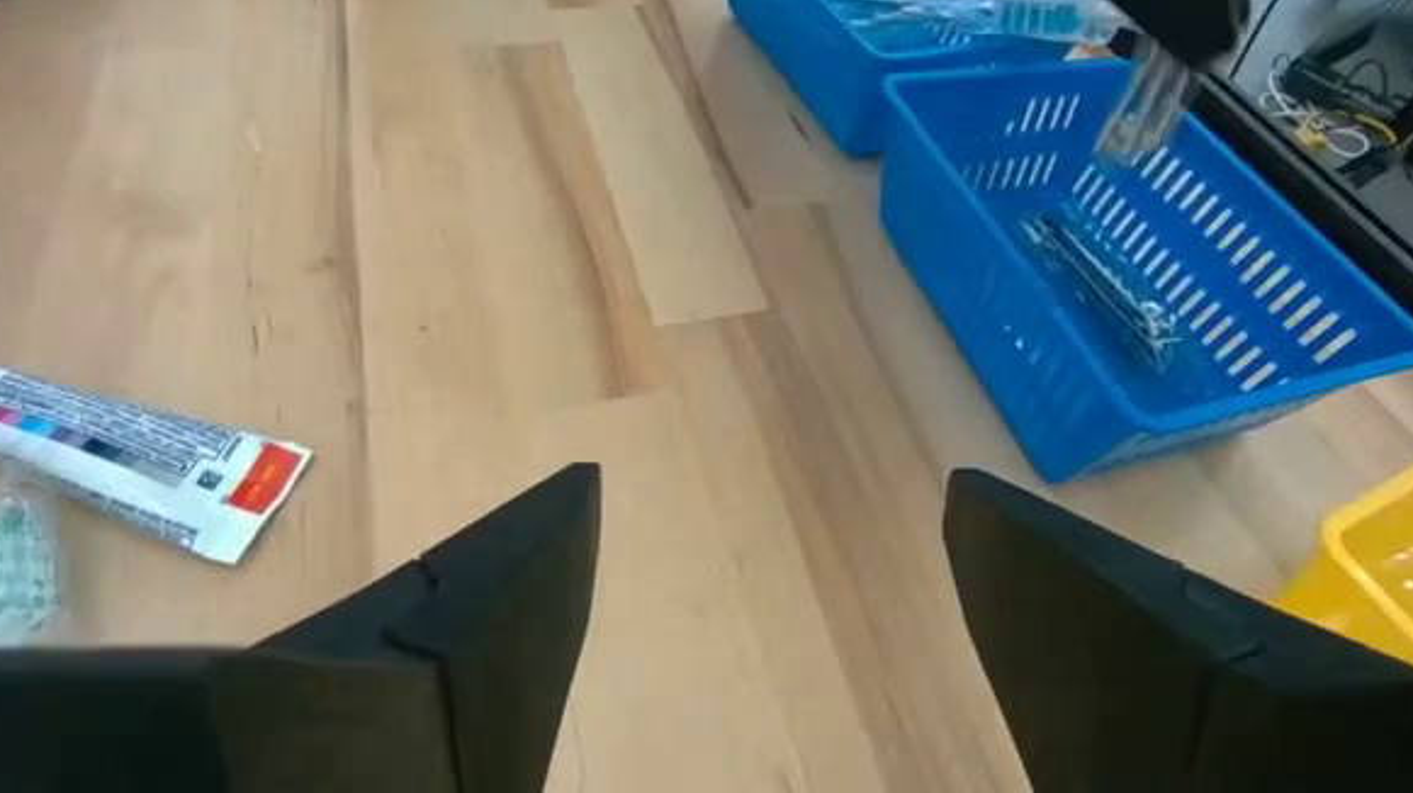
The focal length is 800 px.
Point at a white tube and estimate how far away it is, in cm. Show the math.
Location: (190, 477)
Edge pixels: (103, 509), (129, 405)
Size in pixels = √((129 - 103)² + (509 - 405)²) = 107 px
Actual size ≈ 2.8 cm
Depth = focal length × actual size / size in pixels = 800 × 2.8 / 107 = 20.9 cm
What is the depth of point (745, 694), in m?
0.20
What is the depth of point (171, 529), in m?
0.20
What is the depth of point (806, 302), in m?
0.28
